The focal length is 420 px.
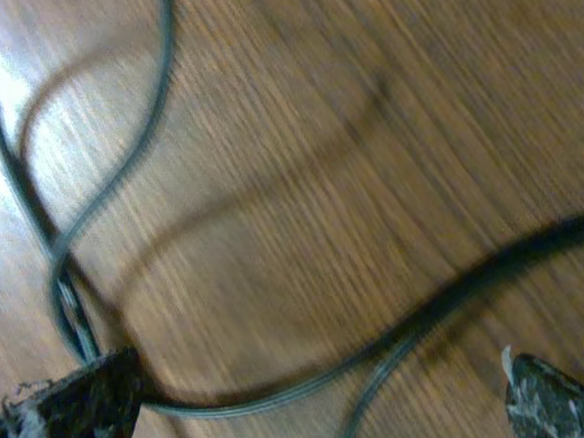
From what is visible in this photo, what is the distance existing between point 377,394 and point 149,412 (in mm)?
61

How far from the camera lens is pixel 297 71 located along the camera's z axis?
0.119 meters

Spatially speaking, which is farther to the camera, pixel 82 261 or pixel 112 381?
pixel 82 261

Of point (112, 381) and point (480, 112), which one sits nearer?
point (112, 381)

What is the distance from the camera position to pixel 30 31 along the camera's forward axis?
0.132m

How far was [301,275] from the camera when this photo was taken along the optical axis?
11.4 cm

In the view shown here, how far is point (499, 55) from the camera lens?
4.40 inches

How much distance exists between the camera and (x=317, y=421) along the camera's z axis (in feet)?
0.361

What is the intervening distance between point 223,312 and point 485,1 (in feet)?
0.370

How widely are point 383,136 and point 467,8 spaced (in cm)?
4.4

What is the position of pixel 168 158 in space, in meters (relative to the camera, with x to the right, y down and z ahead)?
(-0.034, -0.017, 0.122)

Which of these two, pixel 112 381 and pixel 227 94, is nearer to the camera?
pixel 112 381

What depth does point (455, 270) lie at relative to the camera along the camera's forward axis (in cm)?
10.8

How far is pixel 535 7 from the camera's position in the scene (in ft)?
0.366

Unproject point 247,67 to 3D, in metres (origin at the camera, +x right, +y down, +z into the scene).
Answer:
(-0.013, -0.043, 0.121)

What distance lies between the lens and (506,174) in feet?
0.356

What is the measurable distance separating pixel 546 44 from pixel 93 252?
13.9cm

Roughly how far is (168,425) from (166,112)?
86 mm

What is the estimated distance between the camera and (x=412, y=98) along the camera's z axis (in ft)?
0.374

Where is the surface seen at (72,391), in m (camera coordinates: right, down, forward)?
(-0.037, 0.029, 0.074)

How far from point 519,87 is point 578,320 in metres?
0.064
